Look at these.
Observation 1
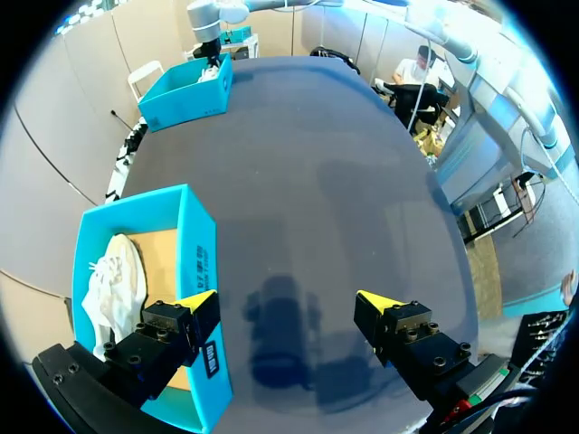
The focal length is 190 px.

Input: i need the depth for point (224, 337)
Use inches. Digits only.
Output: 11.4
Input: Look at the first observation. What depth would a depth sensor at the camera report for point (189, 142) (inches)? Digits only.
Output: 19.2
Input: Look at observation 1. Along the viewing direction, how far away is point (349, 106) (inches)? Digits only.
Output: 23.1
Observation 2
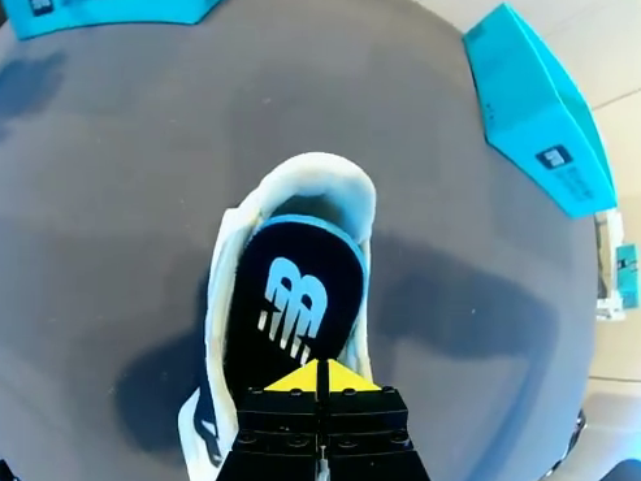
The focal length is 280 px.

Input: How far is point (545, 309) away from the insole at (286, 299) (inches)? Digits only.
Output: 17.8
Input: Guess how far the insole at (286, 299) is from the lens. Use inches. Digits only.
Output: 4.6
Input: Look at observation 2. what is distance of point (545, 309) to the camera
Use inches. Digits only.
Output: 13.0
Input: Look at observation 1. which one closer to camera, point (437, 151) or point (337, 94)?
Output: point (337, 94)
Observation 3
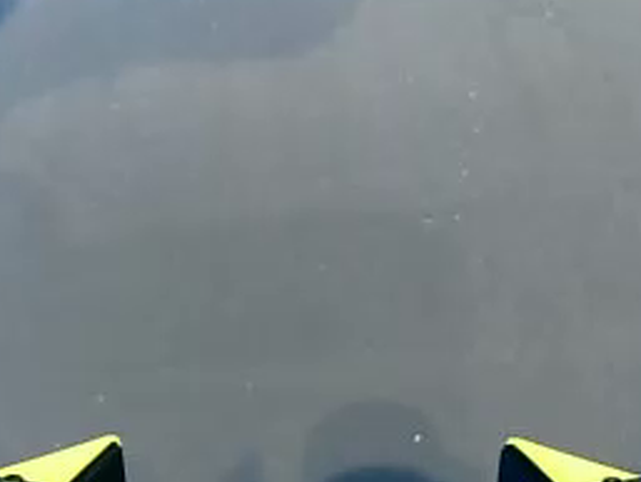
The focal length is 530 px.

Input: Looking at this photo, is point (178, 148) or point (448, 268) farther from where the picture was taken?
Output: point (178, 148)
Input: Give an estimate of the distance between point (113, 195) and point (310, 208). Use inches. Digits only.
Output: 4.9
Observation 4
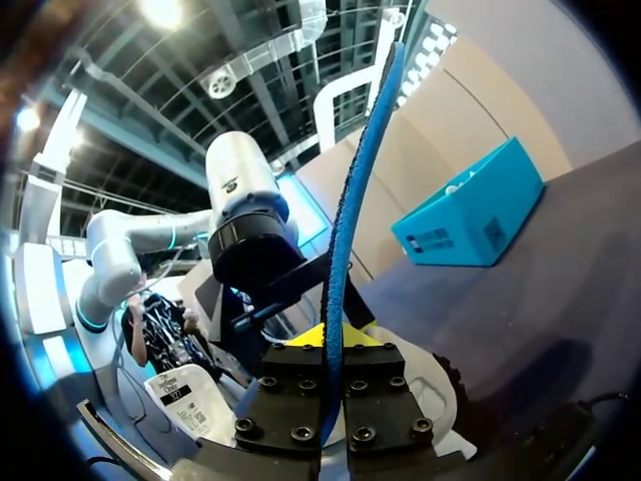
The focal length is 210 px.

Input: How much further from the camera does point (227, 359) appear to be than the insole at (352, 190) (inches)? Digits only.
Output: 77.3
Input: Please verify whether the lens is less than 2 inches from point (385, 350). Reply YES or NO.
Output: NO
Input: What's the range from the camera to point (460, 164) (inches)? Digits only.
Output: 73.0
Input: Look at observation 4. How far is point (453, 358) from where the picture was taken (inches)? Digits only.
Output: 7.2
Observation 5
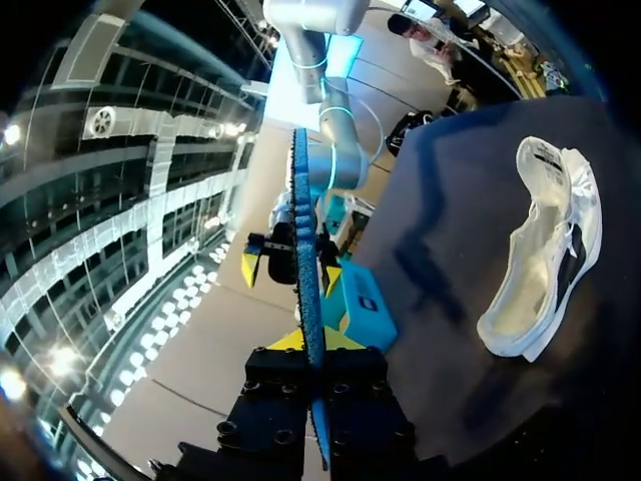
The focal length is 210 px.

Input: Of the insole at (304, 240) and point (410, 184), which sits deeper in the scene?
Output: point (410, 184)
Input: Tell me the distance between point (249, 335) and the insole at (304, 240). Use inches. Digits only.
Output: 88.8
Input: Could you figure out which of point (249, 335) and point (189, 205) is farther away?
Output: point (189, 205)
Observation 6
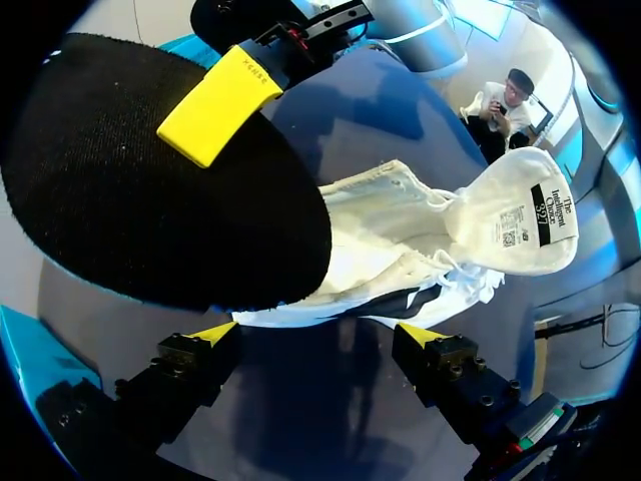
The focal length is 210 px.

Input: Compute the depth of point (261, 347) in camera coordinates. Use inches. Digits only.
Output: 6.6
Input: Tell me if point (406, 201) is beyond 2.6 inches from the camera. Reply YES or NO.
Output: YES
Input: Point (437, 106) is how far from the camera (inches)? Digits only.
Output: 15.2
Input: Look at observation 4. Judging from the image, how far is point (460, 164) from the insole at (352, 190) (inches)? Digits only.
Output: 93.8
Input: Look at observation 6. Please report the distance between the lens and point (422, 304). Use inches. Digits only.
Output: 5.6
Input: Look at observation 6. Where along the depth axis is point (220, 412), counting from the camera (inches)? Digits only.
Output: 5.4
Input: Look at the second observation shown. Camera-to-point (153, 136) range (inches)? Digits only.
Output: 7.3
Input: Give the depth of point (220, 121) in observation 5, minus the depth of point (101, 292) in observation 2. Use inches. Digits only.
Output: 188.9
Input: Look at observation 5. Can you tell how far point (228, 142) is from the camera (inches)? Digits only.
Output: 228.3
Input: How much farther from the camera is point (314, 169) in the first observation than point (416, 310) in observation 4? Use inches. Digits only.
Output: 3.4
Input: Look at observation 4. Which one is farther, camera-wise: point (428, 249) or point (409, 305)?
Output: point (428, 249)
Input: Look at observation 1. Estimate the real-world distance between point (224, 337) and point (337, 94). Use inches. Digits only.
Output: 33.5
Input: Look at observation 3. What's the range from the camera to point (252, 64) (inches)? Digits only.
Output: 13.1
